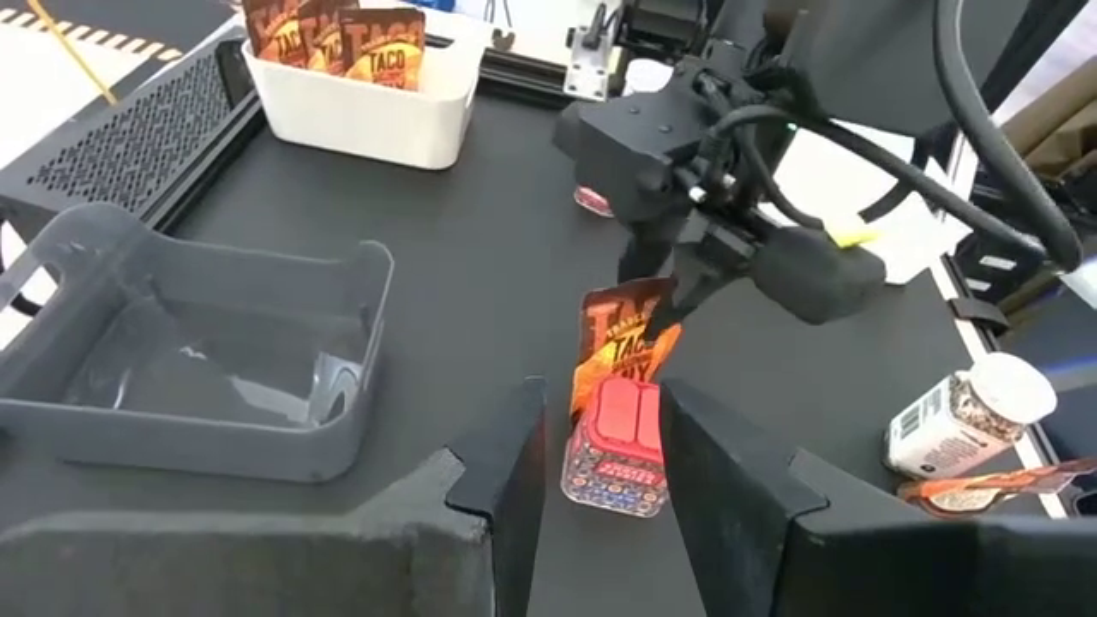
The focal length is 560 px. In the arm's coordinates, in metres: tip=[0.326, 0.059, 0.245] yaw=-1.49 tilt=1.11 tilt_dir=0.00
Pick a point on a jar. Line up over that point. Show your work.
Jar: pixel (965, 420)
Where the gripper would land: below the picture
Offset right in the picture ~ 0.289 m
Offset up in the picture ~ 0.134 m
Picture right, in the arm's axes = (cos(yaw), sin(yaw)) = (cos(-1.49), sin(-1.49)) = (0.081, -0.997)
Picture up, in the arm's axes = (-sin(yaw), cos(yaw)) = (0.997, 0.081)
Move = offset right * picture right + offset up * picture up = 0.289 * (0.081, -0.997) + 0.134 * (0.997, 0.081) = (0.157, -0.277) m
New position = tip + move = (0.326, 0.059) + (0.157, -0.277) = (0.483, -0.218) m
Distance to move = sqrt(0.157**2 + (-0.277)**2) = 0.318 m
Lined up already (within 0.02 m)? 0.318 >= 0.02, so no
